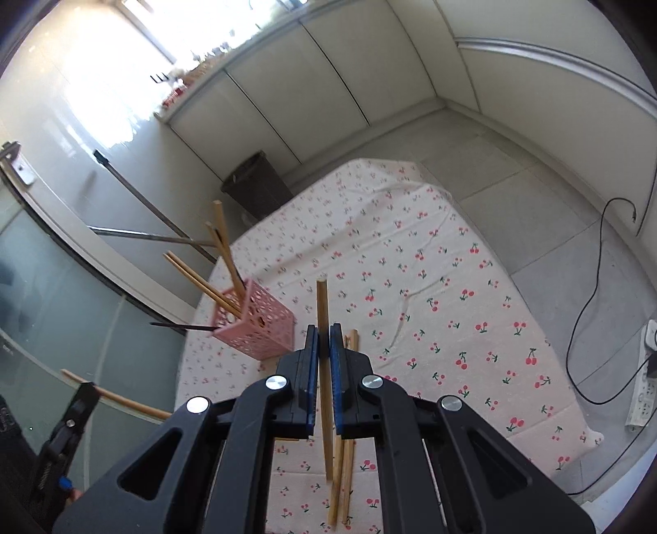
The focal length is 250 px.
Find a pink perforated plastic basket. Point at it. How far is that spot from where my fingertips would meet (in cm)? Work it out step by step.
Where the fingertips would meet: pixel (326, 341), depth ≈ 12.9 cm
Pink perforated plastic basket: pixel (263, 334), depth ≈ 30.8 cm
Forward = object depth - fingertip depth = 30.8 - 12.9 = 17.9 cm
Right of the fingertips ≈ -7.8 cm
Down from the fingertips ≈ 4.3 cm
Straight-line distance = √(forward² + right² + down²) = √(17.9² + (-7.8)² + 4.3²) = 20.0 cm
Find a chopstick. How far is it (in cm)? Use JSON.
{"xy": [174, 260], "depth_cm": 34.0}
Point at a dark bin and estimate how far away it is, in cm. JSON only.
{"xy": [254, 184], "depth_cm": 98.8}
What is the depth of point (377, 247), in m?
0.372
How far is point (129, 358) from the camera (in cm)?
40.7
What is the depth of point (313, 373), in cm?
8.7
